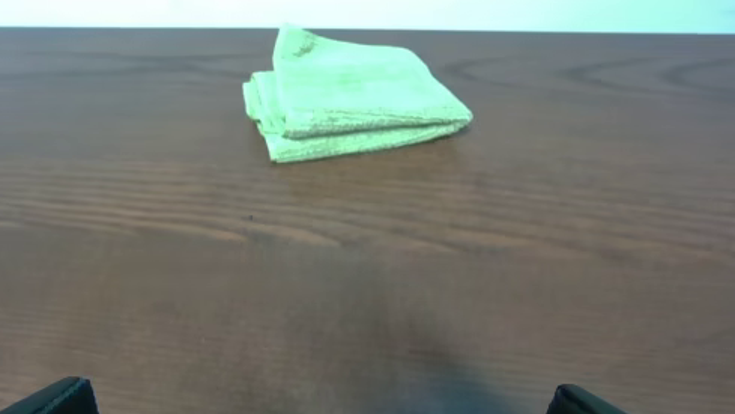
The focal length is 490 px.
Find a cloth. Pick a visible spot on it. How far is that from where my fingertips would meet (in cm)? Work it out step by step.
Where the fingertips would meet: pixel (311, 407), depth ≈ 9.5 cm
Cloth: pixel (347, 98), depth ≈ 37.7 cm
Forward = object depth - fingertip depth = 37.7 - 9.5 = 28.2 cm
Right of the fingertips ≈ 2.5 cm
Down from the fingertips ≈ -13.8 cm
Distance = sqrt(forward^2 + right^2 + down^2) = sqrt(28.2^2 + 2.5^2 + (-13.8)^2) = 31.5 cm
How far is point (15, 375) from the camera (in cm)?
25.3
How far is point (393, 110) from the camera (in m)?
0.365
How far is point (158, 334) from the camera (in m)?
0.268
